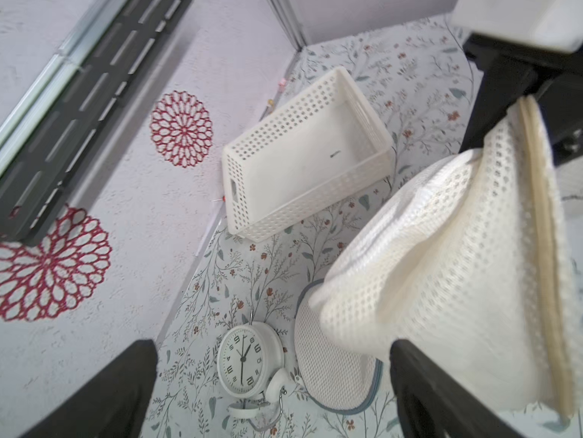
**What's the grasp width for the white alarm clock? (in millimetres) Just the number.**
113

